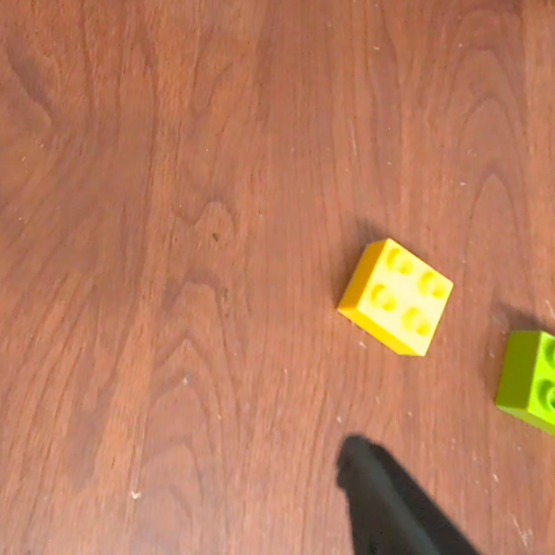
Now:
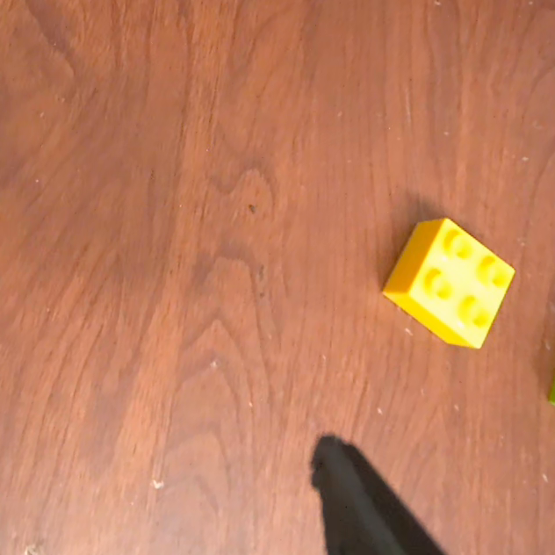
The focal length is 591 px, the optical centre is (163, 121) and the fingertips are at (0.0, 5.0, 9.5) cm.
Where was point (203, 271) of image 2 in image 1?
[172, 295]
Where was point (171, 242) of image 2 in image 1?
[143, 269]
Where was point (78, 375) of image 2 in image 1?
[60, 394]
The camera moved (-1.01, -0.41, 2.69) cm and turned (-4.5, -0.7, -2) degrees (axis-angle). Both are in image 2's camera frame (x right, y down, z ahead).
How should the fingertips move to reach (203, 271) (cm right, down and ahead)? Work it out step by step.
Same point in image 1: (172, 295)
Lens distortion: small
Without the rotation = (172, 295) rotated by (4.5, 0.7, 2) degrees = (174, 246)
Disparity in x = 174 − 203 = -29 px
Pixels from centre = 174 − 163 = 11 px
Depth = (focal length × move right − pixels from centre × move ahead) ÷ disparity = (591 × (-1.01) − 11 × 2.69) ÷ (-29) = (-596.91 − 29.59) ÷ (-29) = -626.5 ÷ (-29) = 21.6 cm
Right of the camera ≈ 1.5 cm
Down from the camera ≈ 5.1 cm
Offset = (right, down, depth) − fingertips = (1.5, 5.1, 21.6) − (0.0, 5.0, 9.5) = (1.5, 0.1, 12.1) cm
Between the fingers? no
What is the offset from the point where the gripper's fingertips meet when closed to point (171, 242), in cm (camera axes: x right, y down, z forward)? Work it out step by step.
Same point in image 1: (143, 269)
Lens distortion: small
Without the rotation = (143, 269) rotated by (4.5, 0.7, 2) degrees = (146, 220)
Disparity in x = 146 − 171 = -25 px
Pixels from centre = 146 − 163 = -17 px
Depth = (focal length × move right − pixels from centre × move ahead) ÷ disparity = (591 × (-1.01) − (-17) × 2.69) ÷ (-25) = (-596.91 − (-45.73)) ÷ (-25) = -551.18 ÷ (-25) = 22.0 cm
Right of the camera ≈ 0.3 cm
Down from the camera ≈ 4.2 cm
Offset = (right, down, depth) − fingertips = (0.3, 4.2, 22.0) − (0.0, 5.0, 9.5) = (0.3, -0.8, 12.5) cm
Between the fingers? no
